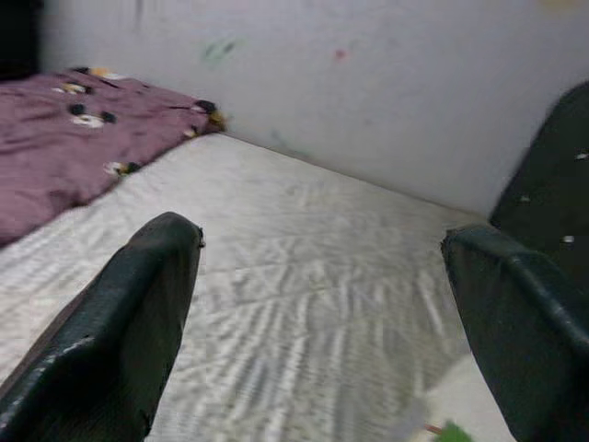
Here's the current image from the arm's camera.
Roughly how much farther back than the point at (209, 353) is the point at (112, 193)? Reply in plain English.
Approximately 293mm.

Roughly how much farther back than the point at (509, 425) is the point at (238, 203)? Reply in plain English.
Approximately 874mm.

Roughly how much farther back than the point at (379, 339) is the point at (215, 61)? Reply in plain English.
Approximately 613mm.

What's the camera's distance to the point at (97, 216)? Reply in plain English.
Roughly 758mm.

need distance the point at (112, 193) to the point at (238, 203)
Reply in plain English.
It's about 290mm.

